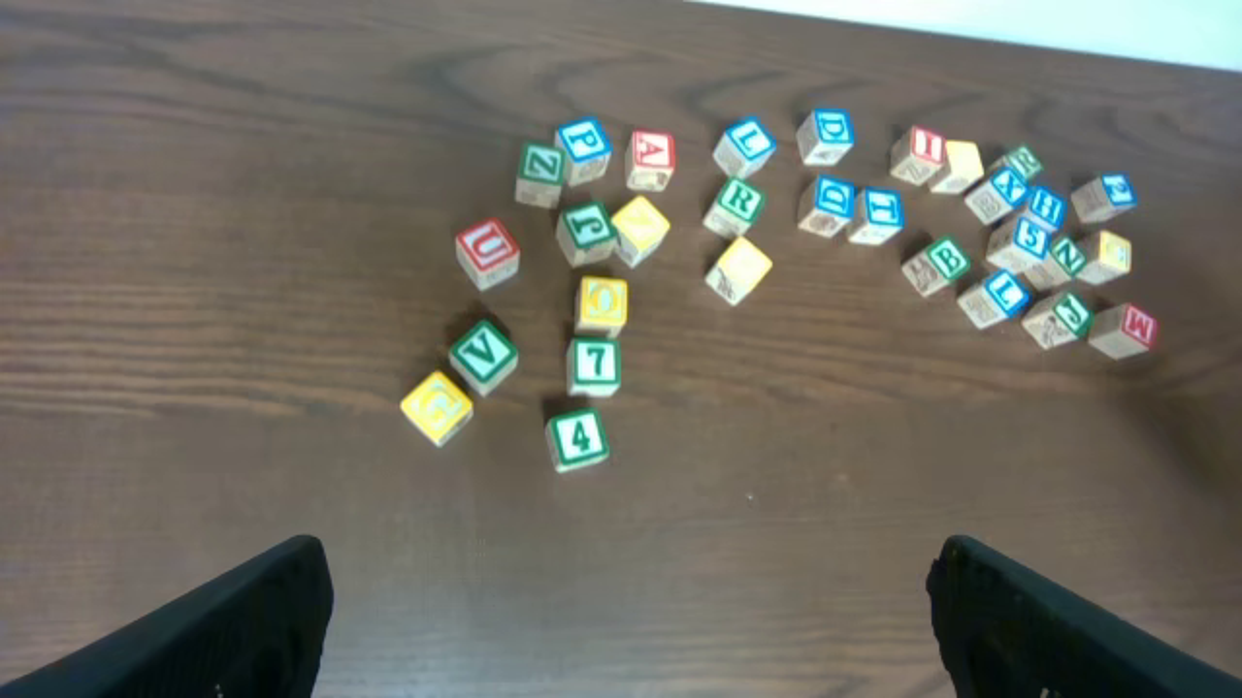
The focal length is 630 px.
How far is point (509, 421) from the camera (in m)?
0.400
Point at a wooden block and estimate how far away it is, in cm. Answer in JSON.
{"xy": [437, 406], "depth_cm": 36.4}
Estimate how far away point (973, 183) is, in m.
0.537
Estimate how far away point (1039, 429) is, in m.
0.484
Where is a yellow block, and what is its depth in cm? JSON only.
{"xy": [641, 223], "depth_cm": 42.6}
